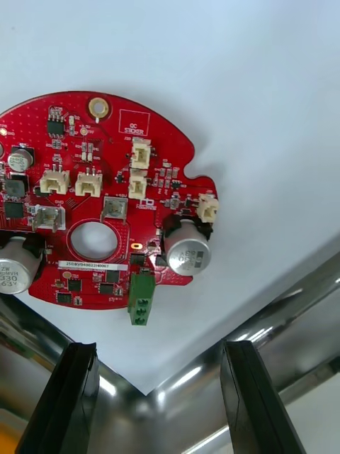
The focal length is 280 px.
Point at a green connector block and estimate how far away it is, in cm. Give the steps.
Pixel: (142, 291)
Endpoints: (137, 325), (144, 273)
Size in pixels = √((144 − 137)² + (325 − 273)²) = 52 px
Real size ≈ 2.1 cm
Distance = focal length × real size / size in pixels = 280 × 2.1 / 52 = 11.3 cm
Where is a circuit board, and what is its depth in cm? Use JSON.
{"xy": [127, 169], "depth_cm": 9.6}
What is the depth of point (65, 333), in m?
0.132
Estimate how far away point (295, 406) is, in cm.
17.0
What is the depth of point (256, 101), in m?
0.104
